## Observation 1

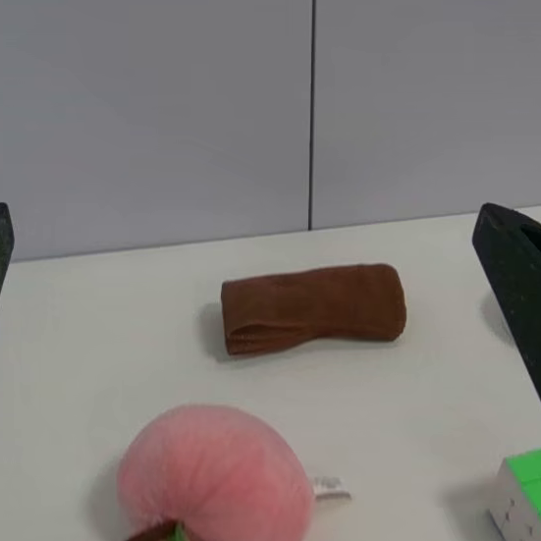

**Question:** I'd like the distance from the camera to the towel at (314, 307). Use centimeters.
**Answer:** 53.2

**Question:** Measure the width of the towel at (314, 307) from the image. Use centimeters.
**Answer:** 6.0

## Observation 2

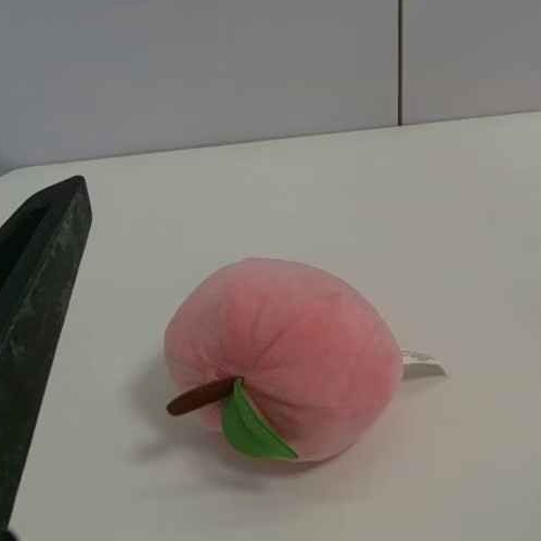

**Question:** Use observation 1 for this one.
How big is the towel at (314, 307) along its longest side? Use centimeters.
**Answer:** 15.5

